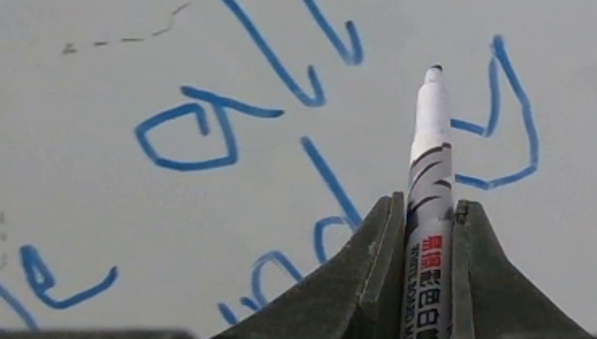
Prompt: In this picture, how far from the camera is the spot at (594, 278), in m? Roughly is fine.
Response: 0.28

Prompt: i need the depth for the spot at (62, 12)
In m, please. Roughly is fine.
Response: 0.24

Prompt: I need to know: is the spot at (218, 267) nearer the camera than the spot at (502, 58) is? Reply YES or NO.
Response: NO.

